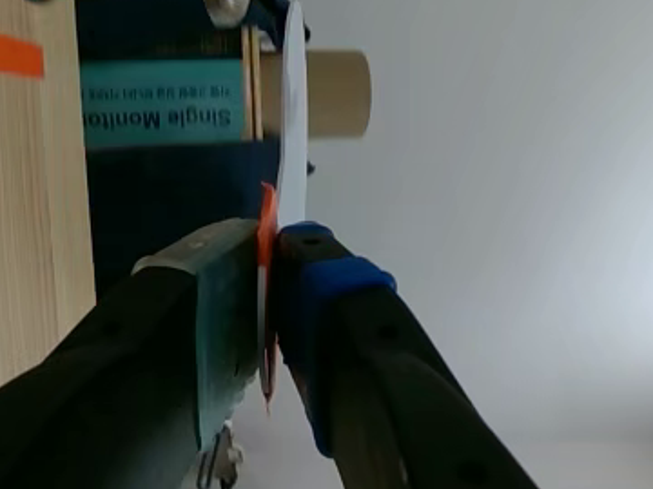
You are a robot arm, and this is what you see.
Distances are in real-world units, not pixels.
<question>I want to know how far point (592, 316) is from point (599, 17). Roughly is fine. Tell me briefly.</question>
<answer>Close to 36 inches.</answer>
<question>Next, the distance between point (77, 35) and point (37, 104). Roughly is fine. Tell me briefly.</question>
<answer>~5 inches</answer>
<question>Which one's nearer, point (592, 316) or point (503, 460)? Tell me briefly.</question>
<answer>I'd say point (503, 460).</answer>
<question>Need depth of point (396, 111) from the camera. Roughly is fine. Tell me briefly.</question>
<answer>Roughly 46 inches from the viewpoint.</answer>
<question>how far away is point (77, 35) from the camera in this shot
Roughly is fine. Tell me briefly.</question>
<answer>I'd estimate 20 inches.</answer>
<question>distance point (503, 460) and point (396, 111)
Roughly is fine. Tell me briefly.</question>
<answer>About 45 inches apart.</answer>
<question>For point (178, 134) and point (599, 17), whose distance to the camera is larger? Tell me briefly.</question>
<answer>Point (599, 17), it's more distant.</answer>
